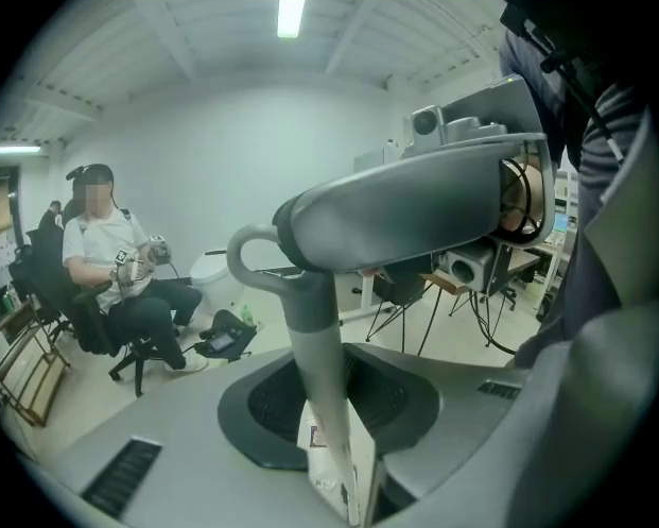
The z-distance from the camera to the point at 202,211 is 1568 mm.
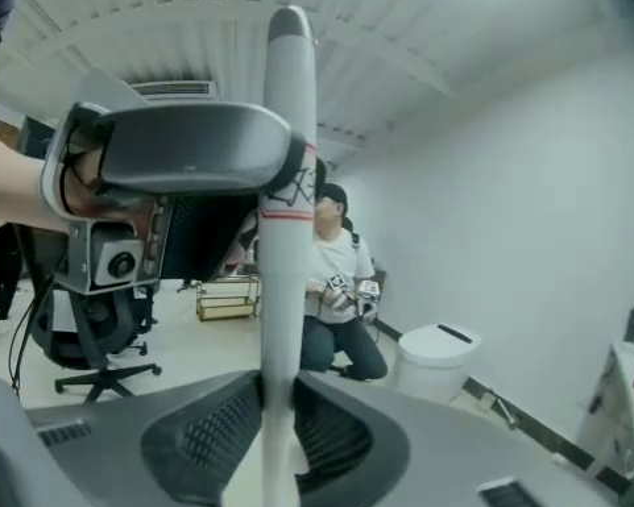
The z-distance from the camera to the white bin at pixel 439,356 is 1047 mm.
